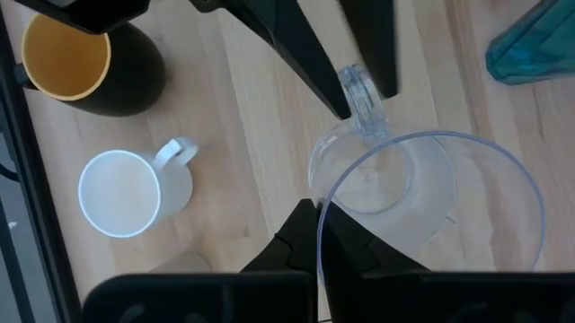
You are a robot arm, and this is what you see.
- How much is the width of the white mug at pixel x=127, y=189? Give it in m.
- 0.074 m
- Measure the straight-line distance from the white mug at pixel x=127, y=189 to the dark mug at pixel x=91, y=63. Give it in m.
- 0.135 m
